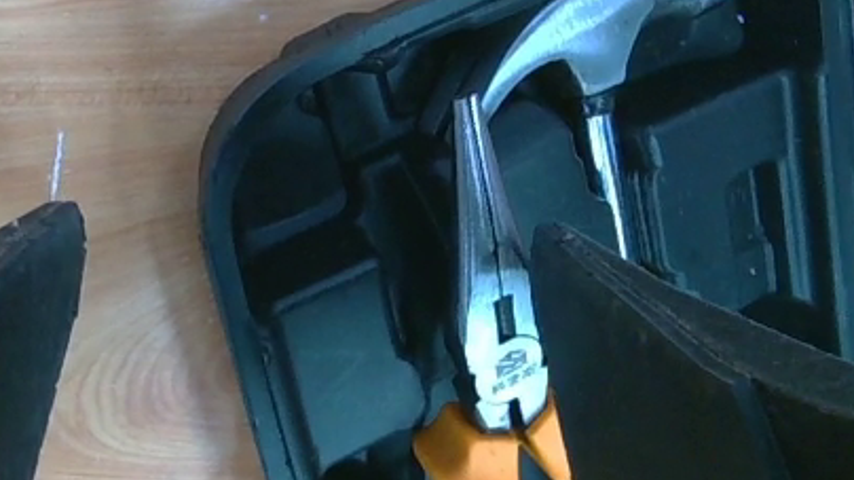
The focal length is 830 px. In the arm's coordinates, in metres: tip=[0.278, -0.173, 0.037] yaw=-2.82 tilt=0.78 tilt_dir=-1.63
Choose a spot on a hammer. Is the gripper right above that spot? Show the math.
Hammer: at (586, 30)
Going straight down, the gripper lands at: (276, 213)
Gap right in the picture: about 0.058 m
Gap up in the picture: about 0.036 m
Picture right, in the arm's axes = (cos(yaw), sin(yaw)) = (cos(-2.82), sin(-2.82)) = (-0.949, -0.316)
Picture up, in the arm's axes = (-sin(yaw), cos(yaw)) = (0.316, -0.949)
Move = gap right * picture right + gap up * picture up = 0.058 * (-0.949, -0.316) + 0.036 * (0.316, -0.949) = (-0.044, -0.052) m
Target = tip + move = (0.278, -0.173) + (-0.044, -0.052) = (0.234, -0.225) m
Distance to move = sqrt((-0.044)^2 + (-0.052)^2) = 0.068 m
Lined up (within 0.02 m)? 0.068 >= 0.02, so no
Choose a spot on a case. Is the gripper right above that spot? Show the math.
Case: at (793, 134)
Going straight down, the gripper lands at: (276, 213)
Gap right in the picture: about 0.117 m
Gap up in the picture: about 0.014 m
Picture right, in the arm's axes = (cos(yaw), sin(yaw)) = (cos(-2.82), sin(-2.82)) = (-0.949, -0.316)
Picture up, in the arm's axes = (-sin(yaw), cos(yaw)) = (0.316, -0.949)
Move = gap right * picture right + gap up * picture up = 0.117 * (-0.949, -0.316) + 0.014 * (0.316, -0.949) = (-0.107, -0.050) m
Target = tip + move = (0.278, -0.173) + (-0.107, -0.050) = (0.171, -0.223) m
Distance to move = sqrt((-0.107)^2 + (-0.050)^2) = 0.118 m
Lined up (within 0.02 m)? 0.118 >= 0.02, so no
